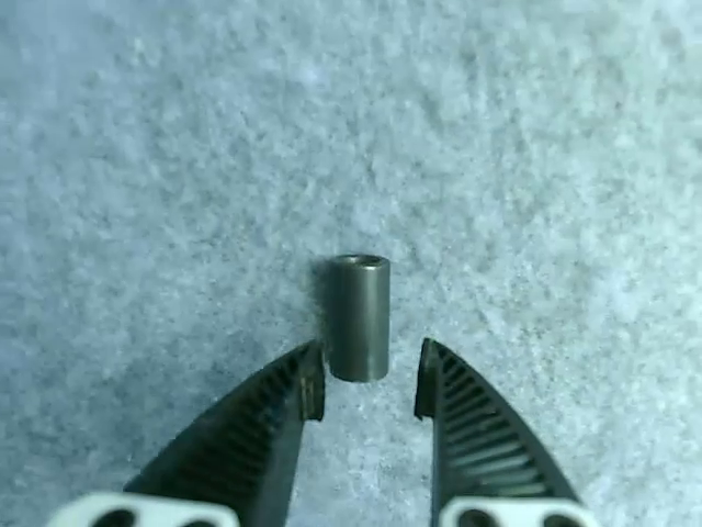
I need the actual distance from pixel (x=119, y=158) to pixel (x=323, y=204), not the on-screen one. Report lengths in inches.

2.2 inches

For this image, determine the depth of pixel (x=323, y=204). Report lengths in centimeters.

14.3 centimeters

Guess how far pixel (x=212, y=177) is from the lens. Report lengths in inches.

5.5 inches

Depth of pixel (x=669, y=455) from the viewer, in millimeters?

173 millimeters

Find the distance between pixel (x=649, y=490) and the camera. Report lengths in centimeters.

17.4 centimeters

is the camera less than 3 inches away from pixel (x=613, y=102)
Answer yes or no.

no

